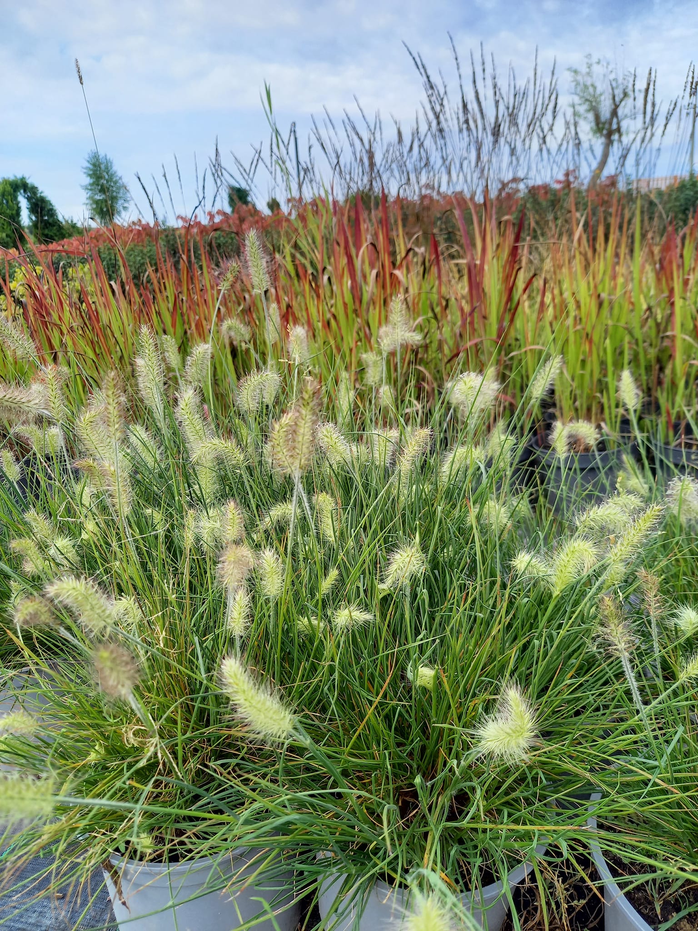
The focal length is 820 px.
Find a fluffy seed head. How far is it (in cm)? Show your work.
Location: (295, 433)
Edge pixels: (282, 474), (314, 379)
Size in pixels = √((314 − 282)² + (474 − 379)²) = 100 px
Real size ≈ 9.2 cm
Distance = focal length × real size / size in pixels = 820 × 9.2 / 100 = 75.4 cm
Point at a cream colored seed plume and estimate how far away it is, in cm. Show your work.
Location: (256, 703)
Edge pixels: (221, 663), (286, 739)
Size in pixels = √((286 − 221)² + (739 − 663)²) = 100 px
Real size ≈ 7.5 cm
Distance = focal length × real size / size in pixels = 820 × 7.5 / 100 = 61.5 cm
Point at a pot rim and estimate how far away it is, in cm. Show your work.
Location: (464, 897)
Edge pixels: (334, 880), (531, 868)
Size in pixels = √((531 − 334)² + (880 − 868)²) = 197 px
Real size ≈ 18.9 cm
Distance = focal length × real size / size in pixels = 820 × 18.9 / 197 = 78.7 cm
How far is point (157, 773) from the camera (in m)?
0.841
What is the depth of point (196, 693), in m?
0.867
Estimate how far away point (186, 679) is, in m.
0.892
